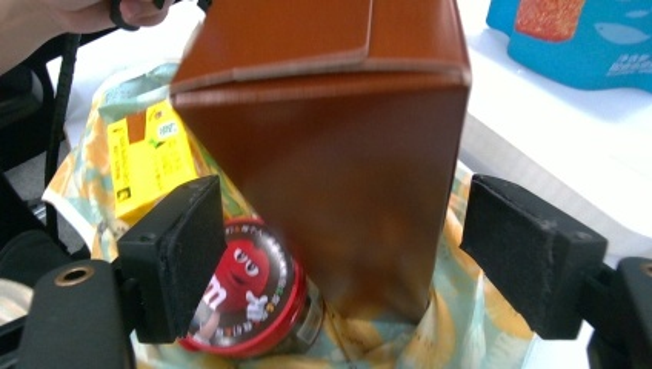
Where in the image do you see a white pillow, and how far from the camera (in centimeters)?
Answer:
I can't see the white pillow here.
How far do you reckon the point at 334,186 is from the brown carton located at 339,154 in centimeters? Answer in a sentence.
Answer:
distance from the point at 334,186 to the brown carton located at 339,154 is roughly 1.3 centimetres
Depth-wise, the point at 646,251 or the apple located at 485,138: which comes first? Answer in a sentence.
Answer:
No apple in view, so I can't say.
